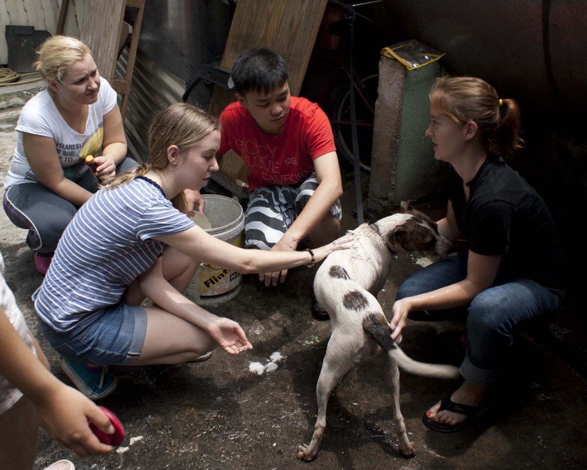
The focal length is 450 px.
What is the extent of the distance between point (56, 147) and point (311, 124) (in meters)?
1.75

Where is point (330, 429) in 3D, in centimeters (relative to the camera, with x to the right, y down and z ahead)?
(20, 103, 239)

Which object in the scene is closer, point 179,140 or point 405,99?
point 179,140

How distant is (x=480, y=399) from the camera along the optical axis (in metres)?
2.41

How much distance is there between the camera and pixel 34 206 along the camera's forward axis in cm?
308

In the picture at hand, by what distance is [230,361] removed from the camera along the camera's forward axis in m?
2.83

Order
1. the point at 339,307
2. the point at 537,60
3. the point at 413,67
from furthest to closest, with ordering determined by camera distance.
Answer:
the point at 413,67 > the point at 537,60 > the point at 339,307

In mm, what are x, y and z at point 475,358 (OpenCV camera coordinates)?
(936, 634, 2316)

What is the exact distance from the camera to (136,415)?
97.1 inches

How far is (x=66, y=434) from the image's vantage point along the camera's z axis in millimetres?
1228

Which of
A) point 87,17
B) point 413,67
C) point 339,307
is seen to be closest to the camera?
point 339,307

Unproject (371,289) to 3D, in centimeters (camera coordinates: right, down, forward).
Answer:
(46, 32, 263)

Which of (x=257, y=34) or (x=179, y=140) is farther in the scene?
(x=257, y=34)

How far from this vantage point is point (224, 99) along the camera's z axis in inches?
172

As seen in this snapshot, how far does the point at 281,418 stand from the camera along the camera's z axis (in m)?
2.45

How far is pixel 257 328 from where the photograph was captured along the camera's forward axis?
10.1ft

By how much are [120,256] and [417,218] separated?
65.4 inches

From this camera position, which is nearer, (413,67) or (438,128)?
(438,128)

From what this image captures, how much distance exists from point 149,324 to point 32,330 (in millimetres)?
1246

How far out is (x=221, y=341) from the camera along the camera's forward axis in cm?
235

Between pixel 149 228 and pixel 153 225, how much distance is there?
3cm

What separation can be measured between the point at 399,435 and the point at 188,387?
1.22 meters

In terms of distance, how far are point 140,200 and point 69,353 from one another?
0.91 metres
